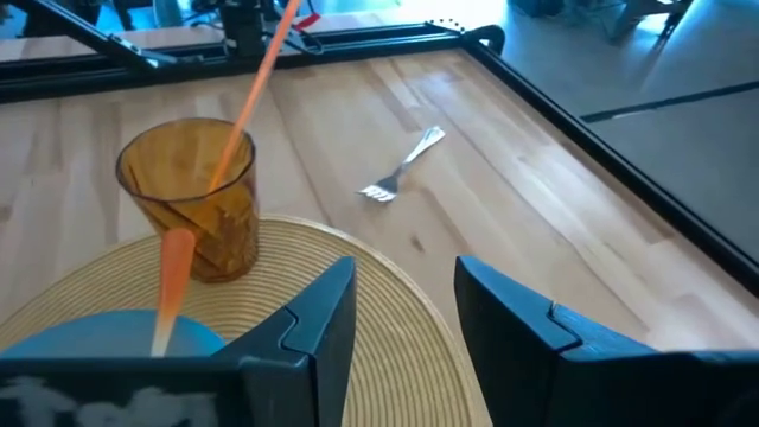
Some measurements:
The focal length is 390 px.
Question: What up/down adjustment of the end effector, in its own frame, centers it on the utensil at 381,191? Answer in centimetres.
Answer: 7.1 down

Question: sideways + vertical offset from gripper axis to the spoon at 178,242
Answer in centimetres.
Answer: 12.4 left / 3.9 down

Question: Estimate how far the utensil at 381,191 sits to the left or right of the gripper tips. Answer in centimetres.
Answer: 0.6 left

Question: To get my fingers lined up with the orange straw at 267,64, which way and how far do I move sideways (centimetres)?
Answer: 8.7 left

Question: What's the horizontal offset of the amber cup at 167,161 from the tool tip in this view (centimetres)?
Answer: 16.6 left

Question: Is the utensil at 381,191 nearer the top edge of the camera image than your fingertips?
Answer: yes

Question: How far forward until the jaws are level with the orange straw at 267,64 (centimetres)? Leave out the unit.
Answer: 19.5

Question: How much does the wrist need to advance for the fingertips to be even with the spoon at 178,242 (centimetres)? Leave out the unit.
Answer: 10.5

